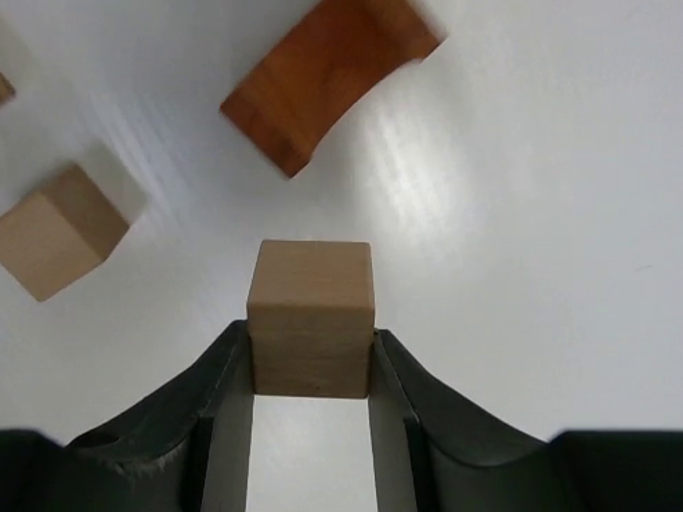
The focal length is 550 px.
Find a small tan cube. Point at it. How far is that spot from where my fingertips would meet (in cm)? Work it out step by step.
Where the fingertips would meet: at (308, 343), depth: about 14.9 cm
Small tan cube: at (310, 305), depth: about 12.7 cm
Ahead = object depth - fingertip depth = 12.7 - 14.9 = -2.2 cm
Right of the fingertips: about 0.1 cm
Down from the fingertips: about -1.2 cm
Total distance = sqrt(ahead^2 + right^2 + down^2) = sqrt((-2.2)^2 + 0.1^2 + (-1.2)^2) = 2.5 cm
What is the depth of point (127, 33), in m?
0.170
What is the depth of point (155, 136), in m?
0.185
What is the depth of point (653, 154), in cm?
19.0
